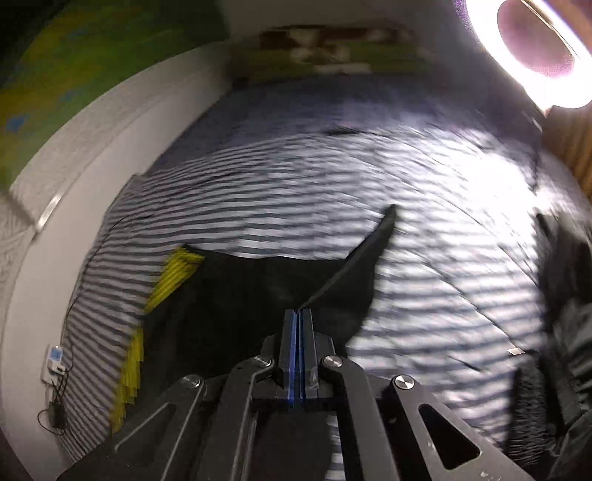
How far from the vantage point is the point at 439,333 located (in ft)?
0.661

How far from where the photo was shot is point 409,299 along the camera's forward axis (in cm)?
23.4

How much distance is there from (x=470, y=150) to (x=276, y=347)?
540 millimetres

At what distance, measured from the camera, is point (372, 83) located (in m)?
0.700

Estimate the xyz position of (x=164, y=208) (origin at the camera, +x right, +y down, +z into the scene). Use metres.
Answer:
(-0.317, -0.100, 0.467)

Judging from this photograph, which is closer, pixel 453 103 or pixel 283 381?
pixel 283 381

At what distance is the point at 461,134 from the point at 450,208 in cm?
30.4

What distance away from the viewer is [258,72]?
3.130 ft

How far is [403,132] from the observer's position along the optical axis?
17.41 inches

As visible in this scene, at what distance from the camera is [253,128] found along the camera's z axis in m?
0.625

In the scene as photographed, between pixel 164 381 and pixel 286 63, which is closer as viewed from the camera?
pixel 164 381

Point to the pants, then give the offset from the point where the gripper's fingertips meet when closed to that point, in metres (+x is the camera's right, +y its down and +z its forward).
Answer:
[259,296], offset (-0.048, 0.019, 0.140)

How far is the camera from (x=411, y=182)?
1.103 feet

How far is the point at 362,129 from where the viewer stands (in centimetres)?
46.8

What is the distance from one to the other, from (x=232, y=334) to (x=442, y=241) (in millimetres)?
295

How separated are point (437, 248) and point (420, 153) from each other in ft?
0.762

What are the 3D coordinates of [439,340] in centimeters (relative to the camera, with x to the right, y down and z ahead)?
(15.4, 9.8, 19.7)
